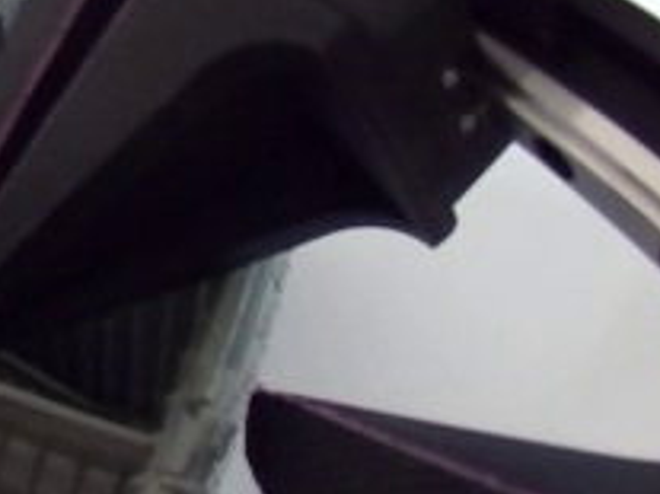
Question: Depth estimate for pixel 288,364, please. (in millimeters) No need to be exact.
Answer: 242 mm

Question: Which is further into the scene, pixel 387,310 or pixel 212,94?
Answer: Pixel 387,310

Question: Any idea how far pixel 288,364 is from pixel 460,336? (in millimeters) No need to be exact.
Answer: 69 mm

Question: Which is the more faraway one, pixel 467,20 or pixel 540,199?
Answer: Pixel 540,199

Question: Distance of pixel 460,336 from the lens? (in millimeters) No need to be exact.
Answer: 268 mm

